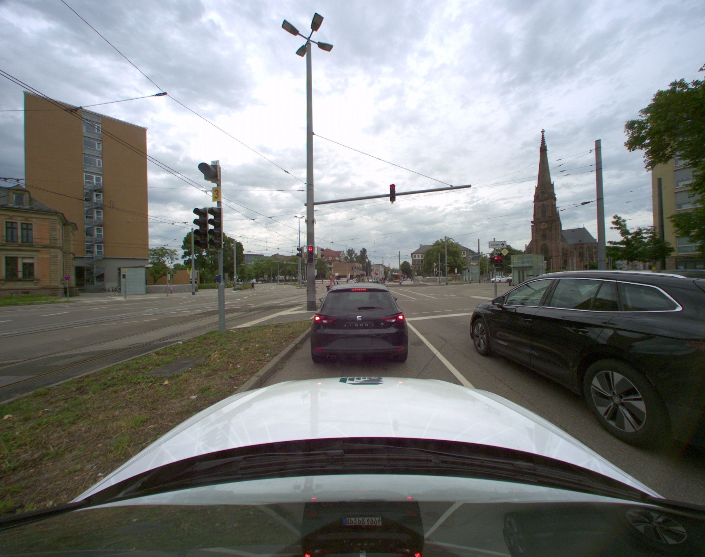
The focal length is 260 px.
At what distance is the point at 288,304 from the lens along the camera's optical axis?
58.1 feet

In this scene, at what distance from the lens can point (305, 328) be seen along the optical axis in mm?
7548

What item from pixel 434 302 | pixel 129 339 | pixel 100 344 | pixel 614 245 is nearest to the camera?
pixel 100 344

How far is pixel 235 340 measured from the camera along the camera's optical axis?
6.49m

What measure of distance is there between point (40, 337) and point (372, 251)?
33.3 m

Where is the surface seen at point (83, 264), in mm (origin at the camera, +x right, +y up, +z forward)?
(-56868, 2566, 54826)

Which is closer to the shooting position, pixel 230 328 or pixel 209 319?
pixel 230 328

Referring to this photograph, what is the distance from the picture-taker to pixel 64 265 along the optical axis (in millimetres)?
38652

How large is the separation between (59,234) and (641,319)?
55.3m

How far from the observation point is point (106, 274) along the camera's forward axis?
5724 cm

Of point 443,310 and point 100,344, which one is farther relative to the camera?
point 443,310

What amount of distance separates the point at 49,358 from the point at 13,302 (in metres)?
38.0

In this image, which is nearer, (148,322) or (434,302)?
(148,322)

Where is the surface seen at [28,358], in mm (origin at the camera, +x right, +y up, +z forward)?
(-7231, -1762, 5801)

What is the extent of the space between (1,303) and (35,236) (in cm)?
1170

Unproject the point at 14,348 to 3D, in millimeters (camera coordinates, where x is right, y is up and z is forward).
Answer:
(-8846, -1824, 6792)

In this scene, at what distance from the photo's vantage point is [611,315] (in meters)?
2.58

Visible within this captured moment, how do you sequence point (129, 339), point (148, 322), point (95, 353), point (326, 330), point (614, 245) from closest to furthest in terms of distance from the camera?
point (326, 330) < point (95, 353) < point (129, 339) < point (148, 322) < point (614, 245)

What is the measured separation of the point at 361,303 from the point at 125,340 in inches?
291

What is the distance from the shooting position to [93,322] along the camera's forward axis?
11.8 m

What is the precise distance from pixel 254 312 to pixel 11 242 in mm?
40167

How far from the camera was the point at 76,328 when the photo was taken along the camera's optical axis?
10.3 meters

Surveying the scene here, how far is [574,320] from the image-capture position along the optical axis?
3.05 metres
